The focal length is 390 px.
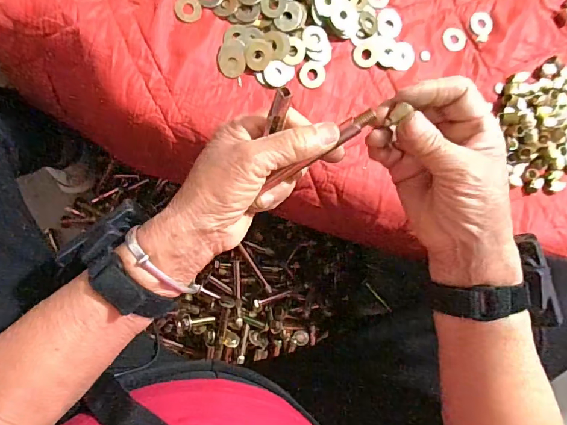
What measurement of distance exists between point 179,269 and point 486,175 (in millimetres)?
211

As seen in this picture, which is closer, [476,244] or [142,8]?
[476,244]

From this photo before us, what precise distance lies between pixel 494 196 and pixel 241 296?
0.398 meters

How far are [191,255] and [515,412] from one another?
255mm

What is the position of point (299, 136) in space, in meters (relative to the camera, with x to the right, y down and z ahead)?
(0.007, -0.046, 0.254)

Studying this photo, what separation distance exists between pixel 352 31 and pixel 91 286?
13.39 inches

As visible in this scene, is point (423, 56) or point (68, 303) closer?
point (68, 303)

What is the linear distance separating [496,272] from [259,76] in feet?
0.855

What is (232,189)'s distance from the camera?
247mm

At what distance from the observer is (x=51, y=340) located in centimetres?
23.8

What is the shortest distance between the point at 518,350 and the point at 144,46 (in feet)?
1.277

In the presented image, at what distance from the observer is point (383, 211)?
0.415 meters

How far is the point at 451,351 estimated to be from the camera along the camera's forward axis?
320 mm

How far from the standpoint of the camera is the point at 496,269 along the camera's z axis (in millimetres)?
287

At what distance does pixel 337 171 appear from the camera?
15.70 inches

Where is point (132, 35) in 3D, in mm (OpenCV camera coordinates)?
(-140, -159, 359)

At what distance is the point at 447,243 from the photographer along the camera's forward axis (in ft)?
0.974

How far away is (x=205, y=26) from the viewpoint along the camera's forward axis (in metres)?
0.379

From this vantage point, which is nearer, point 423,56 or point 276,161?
point 276,161

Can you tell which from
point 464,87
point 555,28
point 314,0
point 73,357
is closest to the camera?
point 73,357

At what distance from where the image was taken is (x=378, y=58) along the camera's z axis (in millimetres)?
422

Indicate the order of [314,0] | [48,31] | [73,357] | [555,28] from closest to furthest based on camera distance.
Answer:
[73,357]
[48,31]
[314,0]
[555,28]

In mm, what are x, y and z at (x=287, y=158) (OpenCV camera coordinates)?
(0, -33, 253)
